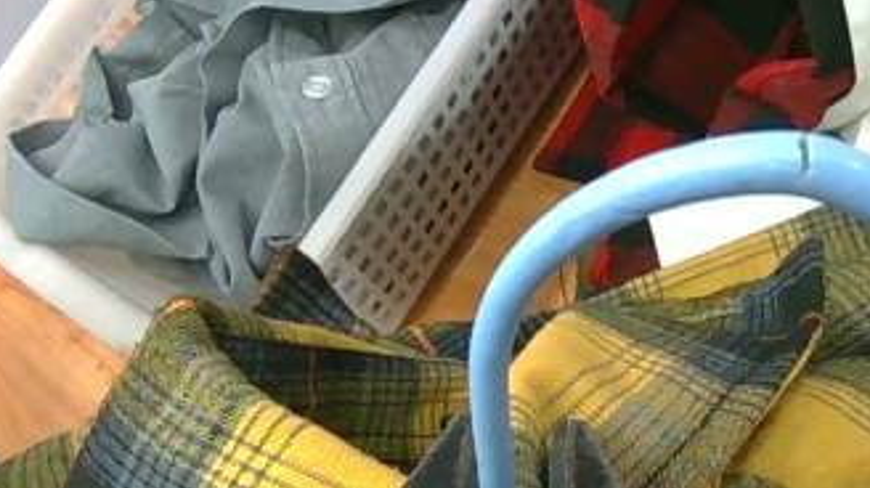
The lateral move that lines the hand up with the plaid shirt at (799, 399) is 5.1 centimeters to the right.
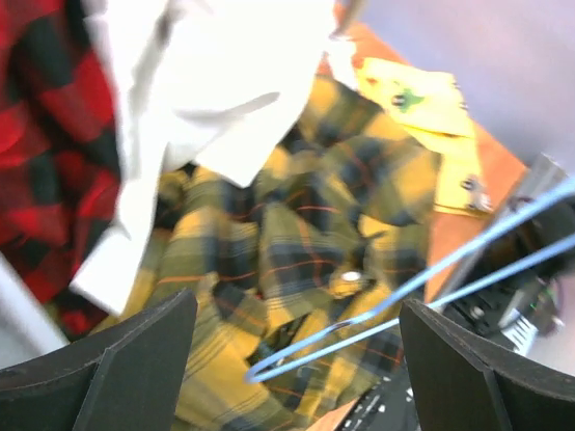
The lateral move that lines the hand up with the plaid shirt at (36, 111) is 18.6 centimeters to the left.
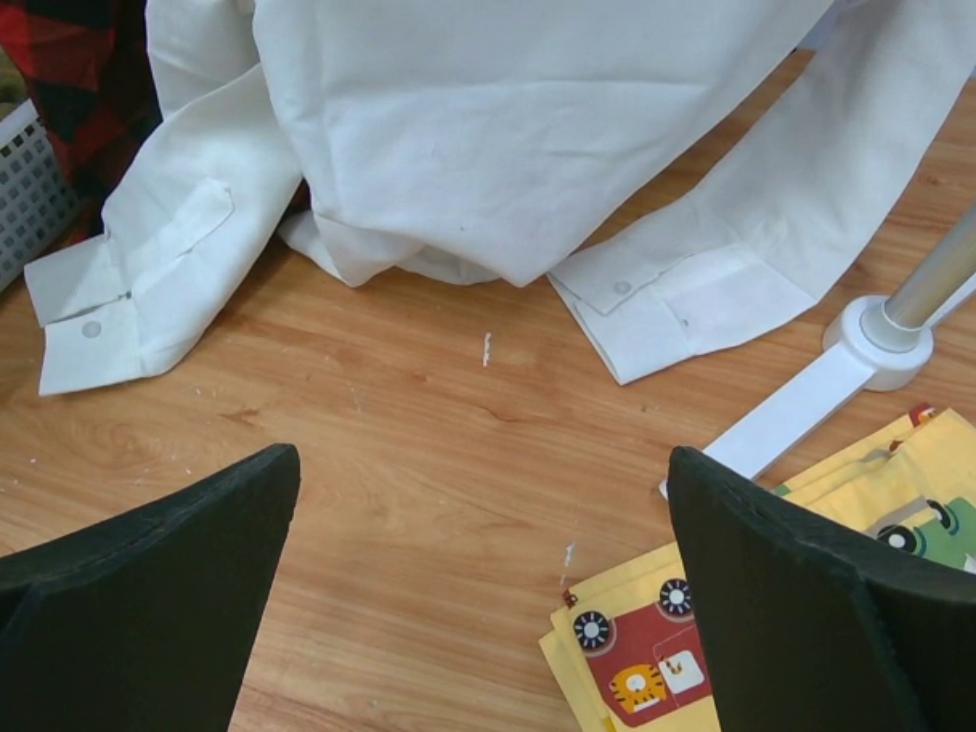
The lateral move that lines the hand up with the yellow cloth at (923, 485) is 24.3 centimeters to the right.
